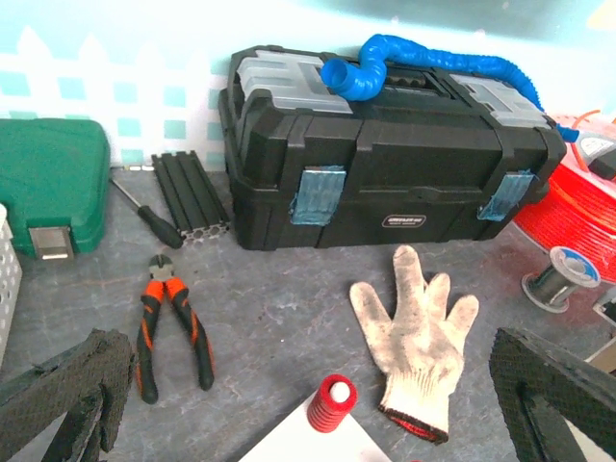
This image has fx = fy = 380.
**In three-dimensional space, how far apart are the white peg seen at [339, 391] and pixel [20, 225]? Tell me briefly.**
My estimate is 33 cm.

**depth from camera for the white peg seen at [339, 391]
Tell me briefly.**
I'd say 29 cm.

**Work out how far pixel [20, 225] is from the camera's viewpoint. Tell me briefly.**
Its depth is about 35 cm.

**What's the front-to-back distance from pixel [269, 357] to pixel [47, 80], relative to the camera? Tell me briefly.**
The gap is 7 cm.

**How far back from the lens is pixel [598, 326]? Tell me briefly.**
Maybe 51 cm.

